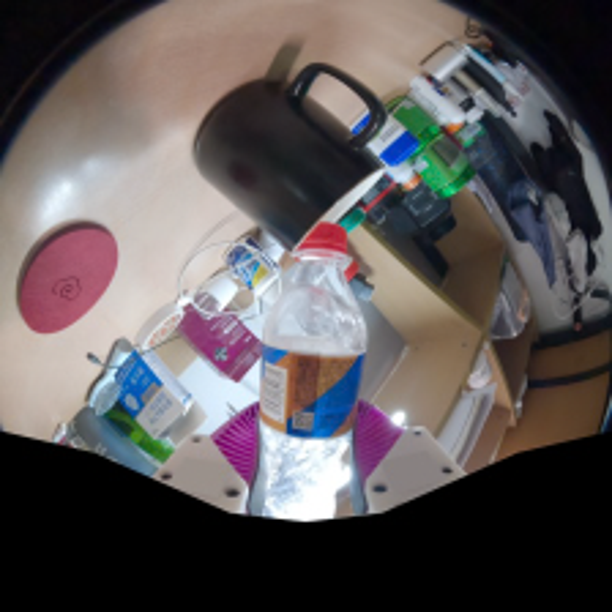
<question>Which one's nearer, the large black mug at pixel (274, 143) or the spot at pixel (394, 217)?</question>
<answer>the large black mug at pixel (274, 143)</answer>
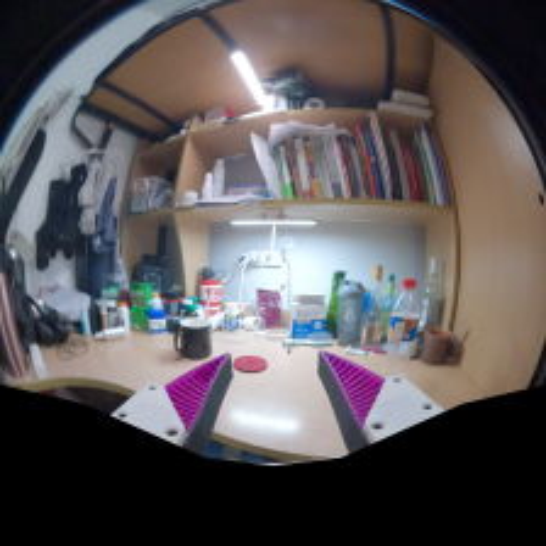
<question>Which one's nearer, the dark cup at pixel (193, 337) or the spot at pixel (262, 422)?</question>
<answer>the spot at pixel (262, 422)</answer>
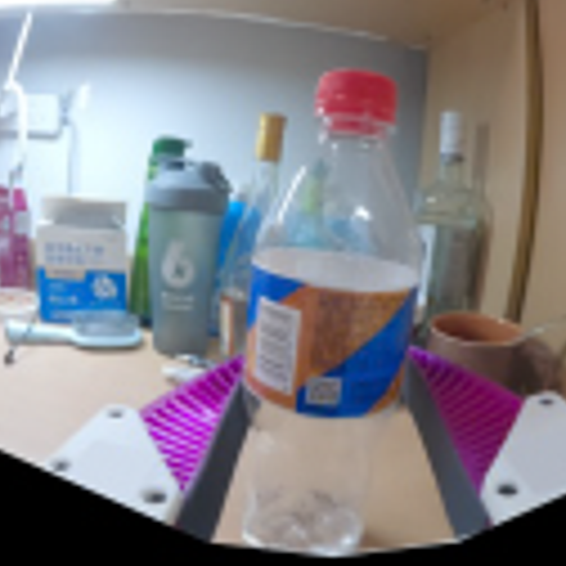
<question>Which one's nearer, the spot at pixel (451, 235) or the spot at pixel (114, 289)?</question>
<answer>the spot at pixel (451, 235)</answer>
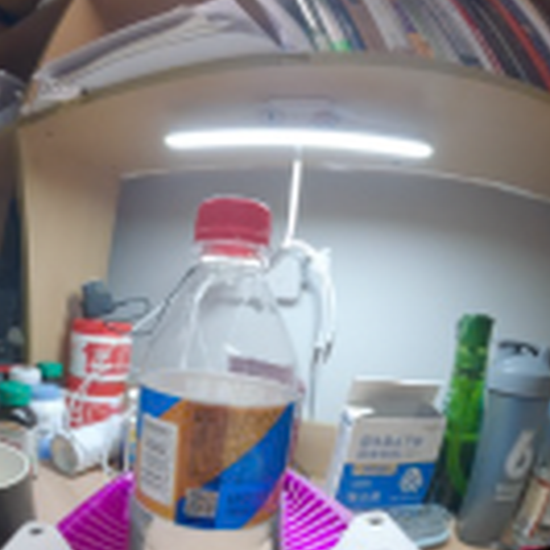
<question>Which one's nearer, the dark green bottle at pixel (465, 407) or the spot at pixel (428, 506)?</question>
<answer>the spot at pixel (428, 506)</answer>
